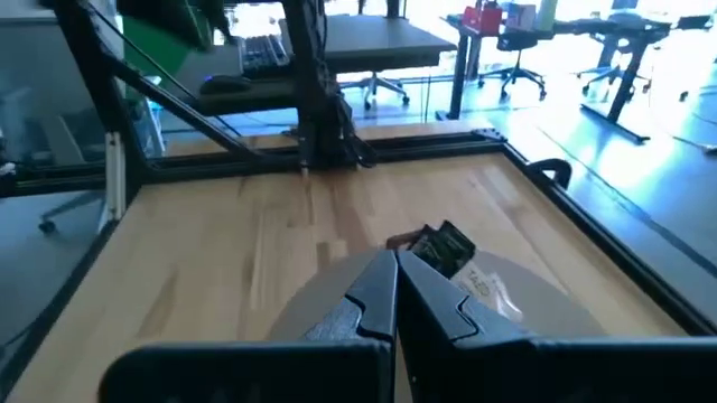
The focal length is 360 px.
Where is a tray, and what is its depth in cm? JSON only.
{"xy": [440, 246], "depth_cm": 42.9}
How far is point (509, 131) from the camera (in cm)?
290.1
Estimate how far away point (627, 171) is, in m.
2.356
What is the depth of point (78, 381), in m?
0.366
